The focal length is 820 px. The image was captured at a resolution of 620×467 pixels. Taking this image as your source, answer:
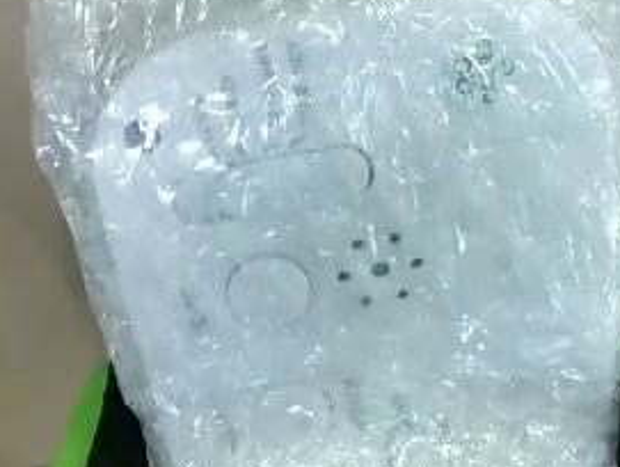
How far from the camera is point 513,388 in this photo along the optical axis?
116 millimetres

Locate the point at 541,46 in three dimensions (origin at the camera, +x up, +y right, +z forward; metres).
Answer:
(0.022, 0.028, 0.095)

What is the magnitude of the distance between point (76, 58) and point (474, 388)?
70 mm

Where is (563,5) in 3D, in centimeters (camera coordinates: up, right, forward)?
(2.7, 3.1, 9.4)

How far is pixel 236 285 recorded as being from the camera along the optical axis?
10.6 centimetres

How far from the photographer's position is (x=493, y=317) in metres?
0.110

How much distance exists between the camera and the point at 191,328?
10.9cm

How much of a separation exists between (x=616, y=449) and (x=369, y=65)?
7.4 centimetres

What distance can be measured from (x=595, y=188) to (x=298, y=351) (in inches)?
1.77

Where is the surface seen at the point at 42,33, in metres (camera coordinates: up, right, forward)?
(0.025, -0.035, 0.100)

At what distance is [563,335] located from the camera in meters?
0.112

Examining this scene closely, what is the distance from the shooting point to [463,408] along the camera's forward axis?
116 millimetres

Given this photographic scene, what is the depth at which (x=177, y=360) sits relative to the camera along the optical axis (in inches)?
4.39

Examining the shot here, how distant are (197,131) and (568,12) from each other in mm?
47

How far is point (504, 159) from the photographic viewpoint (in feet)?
0.330

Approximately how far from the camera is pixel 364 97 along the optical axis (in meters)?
0.096

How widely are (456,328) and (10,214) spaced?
100 millimetres
